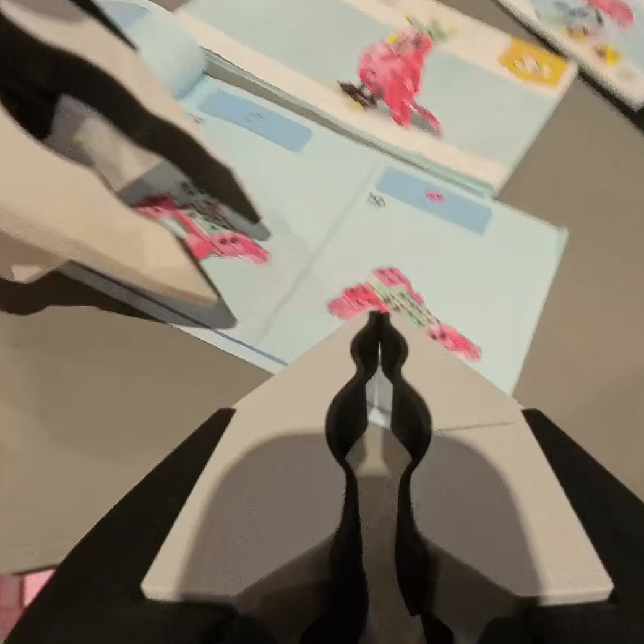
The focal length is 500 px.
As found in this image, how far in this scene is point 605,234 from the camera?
22.5cm

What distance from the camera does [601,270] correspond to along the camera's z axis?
0.704 feet

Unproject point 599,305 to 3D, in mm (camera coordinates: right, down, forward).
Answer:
(122, -6, 204)

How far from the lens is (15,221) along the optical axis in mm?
143

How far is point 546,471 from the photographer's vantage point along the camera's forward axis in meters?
0.08

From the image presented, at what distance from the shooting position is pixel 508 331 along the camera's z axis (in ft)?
0.65

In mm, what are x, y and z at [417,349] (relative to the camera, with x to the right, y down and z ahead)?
(23, 7, 112)

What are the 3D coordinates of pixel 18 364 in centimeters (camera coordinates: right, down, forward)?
(-10.3, 1.7, 18.8)

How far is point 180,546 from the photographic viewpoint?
71mm

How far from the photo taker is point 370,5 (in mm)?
307

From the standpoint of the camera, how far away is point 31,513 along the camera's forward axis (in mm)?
162

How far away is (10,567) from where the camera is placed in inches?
6.04
